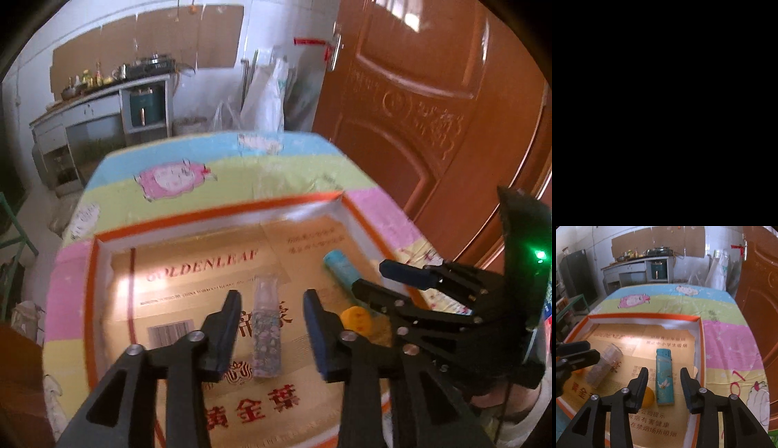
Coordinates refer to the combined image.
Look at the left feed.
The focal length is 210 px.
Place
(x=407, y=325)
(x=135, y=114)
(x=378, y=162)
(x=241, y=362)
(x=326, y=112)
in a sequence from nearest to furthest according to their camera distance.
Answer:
(x=407, y=325) < (x=241, y=362) < (x=378, y=162) < (x=326, y=112) < (x=135, y=114)

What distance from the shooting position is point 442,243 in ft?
1.482

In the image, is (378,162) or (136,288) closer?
(136,288)

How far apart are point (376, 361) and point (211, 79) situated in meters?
1.955

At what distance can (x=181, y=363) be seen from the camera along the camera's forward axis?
0.189 feet

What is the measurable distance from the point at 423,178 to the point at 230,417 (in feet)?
2.136

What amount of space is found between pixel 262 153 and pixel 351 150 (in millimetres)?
505

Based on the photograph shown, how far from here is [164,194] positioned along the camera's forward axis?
0.262m

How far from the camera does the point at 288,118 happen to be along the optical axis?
1340mm

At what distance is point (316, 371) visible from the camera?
0.144 meters

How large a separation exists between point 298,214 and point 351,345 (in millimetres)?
196

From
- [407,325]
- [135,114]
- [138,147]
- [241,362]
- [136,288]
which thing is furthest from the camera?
[135,114]

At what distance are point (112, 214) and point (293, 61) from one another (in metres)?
1.867

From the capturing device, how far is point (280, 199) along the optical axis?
0.230 meters

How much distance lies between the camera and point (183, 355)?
62 mm

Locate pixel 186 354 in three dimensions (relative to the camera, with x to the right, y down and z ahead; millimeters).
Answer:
(-31, 40, 62)

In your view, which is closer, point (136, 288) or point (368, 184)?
point (136, 288)

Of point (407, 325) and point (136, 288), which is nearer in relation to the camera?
point (407, 325)

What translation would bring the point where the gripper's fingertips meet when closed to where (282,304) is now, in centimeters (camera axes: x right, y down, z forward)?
(0.8, 2.0, 4.6)

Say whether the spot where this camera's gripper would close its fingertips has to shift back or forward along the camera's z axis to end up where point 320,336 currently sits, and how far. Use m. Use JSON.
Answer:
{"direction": "back", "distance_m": 0.050}

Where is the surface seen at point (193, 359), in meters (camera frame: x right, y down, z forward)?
(-0.028, 0.041, 0.061)

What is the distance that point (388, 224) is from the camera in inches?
11.37

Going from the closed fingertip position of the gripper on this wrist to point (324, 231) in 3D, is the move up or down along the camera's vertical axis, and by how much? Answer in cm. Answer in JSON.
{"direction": "up", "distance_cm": 4.6}

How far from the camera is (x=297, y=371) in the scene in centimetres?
14.2

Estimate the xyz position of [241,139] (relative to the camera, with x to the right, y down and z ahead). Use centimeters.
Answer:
(-6.7, -21.0, 40.3)

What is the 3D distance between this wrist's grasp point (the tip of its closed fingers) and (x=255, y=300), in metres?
0.032

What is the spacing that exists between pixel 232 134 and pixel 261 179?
19.0 centimetres
